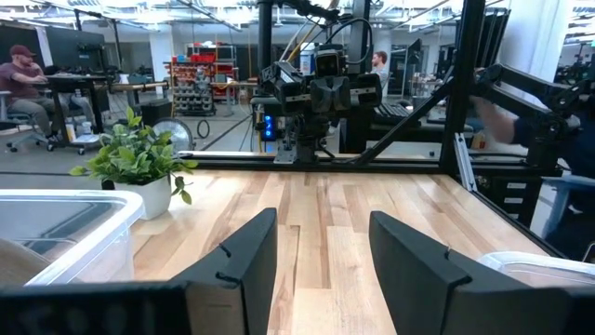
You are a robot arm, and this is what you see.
<question>Say the depth of the point at (x=204, y=49).
a. 221 centimeters b. 121 centimeters c. 66 centimeters d. 405 centimeters</question>
<answer>d</answer>
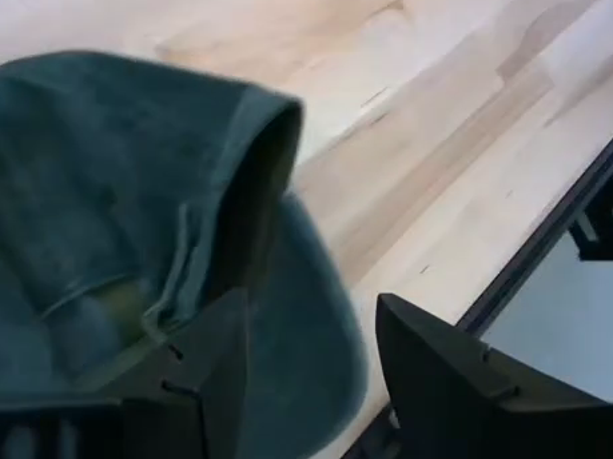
<question>Say the depth of the point at (x=440, y=292).
a. 33 centimeters b. 6 centimeters c. 10 centimeters d. 18 centimeters</question>
<answer>a</answer>
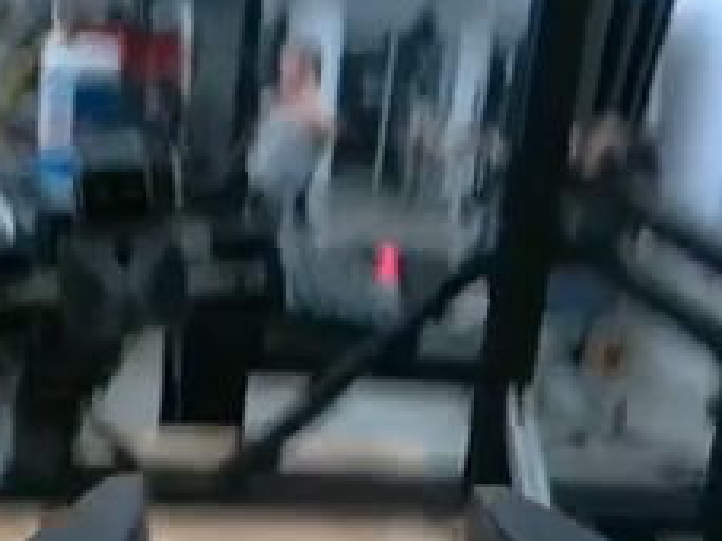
<question>Say the depth of the point at (x=205, y=23).
a. 66 centimeters b. 188 centimeters c. 112 centimeters</question>
<answer>c</answer>
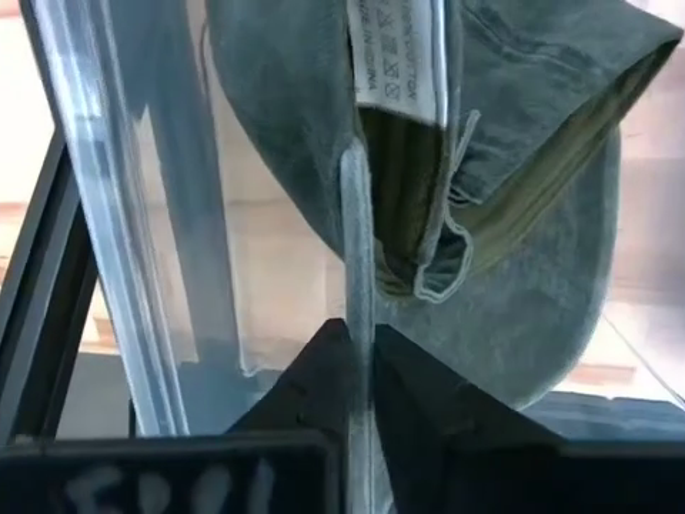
<question>Say the depth of the point at (x=594, y=426).
a. 53 centimeters b. 31 centimeters</question>
<answer>b</answer>
